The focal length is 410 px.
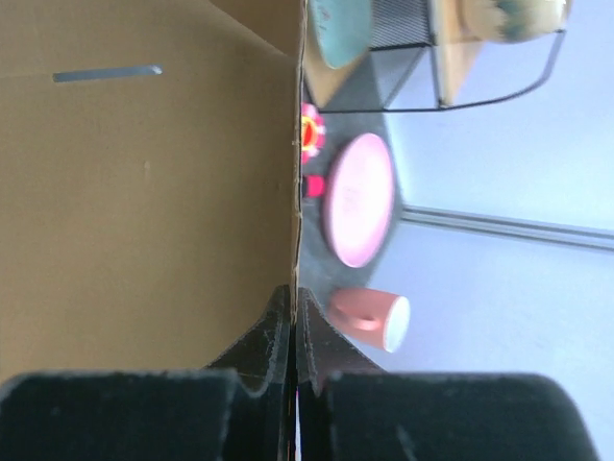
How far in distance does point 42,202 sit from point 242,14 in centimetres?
12.0

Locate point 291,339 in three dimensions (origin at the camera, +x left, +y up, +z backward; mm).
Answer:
(4, -25, -93)

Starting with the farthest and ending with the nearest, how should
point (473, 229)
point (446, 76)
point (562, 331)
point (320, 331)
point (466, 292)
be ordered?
point (473, 229), point (466, 292), point (562, 331), point (446, 76), point (320, 331)

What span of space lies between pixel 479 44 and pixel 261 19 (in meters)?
0.401

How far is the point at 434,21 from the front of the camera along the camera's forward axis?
0.365 meters

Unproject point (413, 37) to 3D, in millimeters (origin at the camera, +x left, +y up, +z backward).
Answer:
(-142, 259, -547)

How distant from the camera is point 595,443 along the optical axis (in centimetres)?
50.9

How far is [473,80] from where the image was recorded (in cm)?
60.5

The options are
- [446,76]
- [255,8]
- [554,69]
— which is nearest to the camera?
[255,8]

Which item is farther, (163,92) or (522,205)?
(522,205)

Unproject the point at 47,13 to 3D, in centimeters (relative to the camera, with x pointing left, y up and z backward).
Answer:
(11.2, 9.3, -17.2)

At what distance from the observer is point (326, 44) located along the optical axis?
18.07 inches

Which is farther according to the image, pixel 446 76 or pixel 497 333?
pixel 497 333

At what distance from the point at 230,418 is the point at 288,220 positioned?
0.445 ft

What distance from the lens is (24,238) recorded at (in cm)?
18.0

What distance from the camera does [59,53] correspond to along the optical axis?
0.173 meters

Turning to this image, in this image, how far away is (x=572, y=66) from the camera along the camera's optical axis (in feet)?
1.736

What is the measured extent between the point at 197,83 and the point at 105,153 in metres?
0.052

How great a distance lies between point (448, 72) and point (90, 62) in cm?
33.4

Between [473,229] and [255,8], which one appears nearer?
[255,8]

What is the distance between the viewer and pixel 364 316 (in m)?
0.558

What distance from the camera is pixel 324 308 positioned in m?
0.612

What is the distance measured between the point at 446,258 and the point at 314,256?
32.3 cm
